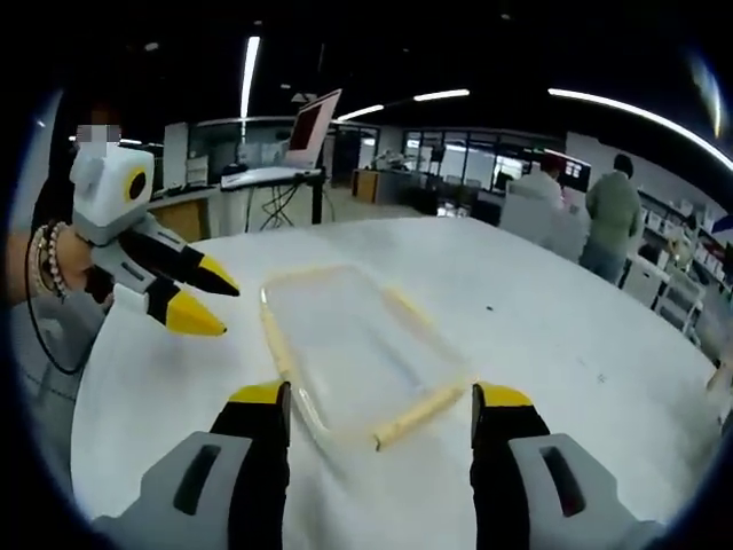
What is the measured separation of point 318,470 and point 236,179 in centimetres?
66.1

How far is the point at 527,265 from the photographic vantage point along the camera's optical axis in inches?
21.54

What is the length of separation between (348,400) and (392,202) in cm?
524.5

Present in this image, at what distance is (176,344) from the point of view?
204 millimetres

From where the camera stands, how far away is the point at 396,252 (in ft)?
1.681

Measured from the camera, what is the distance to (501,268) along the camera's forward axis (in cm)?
50.1

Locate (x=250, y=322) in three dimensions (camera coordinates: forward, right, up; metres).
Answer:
(0.265, -0.154, -0.053)

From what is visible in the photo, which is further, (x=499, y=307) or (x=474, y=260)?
(x=474, y=260)

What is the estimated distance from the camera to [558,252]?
939 millimetres

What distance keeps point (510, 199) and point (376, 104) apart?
18.906 feet

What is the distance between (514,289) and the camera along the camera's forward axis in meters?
0.415

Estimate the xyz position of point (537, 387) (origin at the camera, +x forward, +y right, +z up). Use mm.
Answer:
(203, 177, -119)

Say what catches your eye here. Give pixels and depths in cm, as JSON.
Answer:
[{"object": "table", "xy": [573, 321], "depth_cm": 32.3}, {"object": "stand", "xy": [312, 126], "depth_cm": 62.5}, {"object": "container", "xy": [355, 350], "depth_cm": 24.9}]

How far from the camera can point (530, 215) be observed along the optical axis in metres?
1.021

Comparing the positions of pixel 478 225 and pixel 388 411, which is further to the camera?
pixel 478 225

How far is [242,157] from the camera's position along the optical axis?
4.952 meters

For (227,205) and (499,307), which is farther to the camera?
(227,205)

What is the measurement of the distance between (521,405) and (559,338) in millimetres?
300
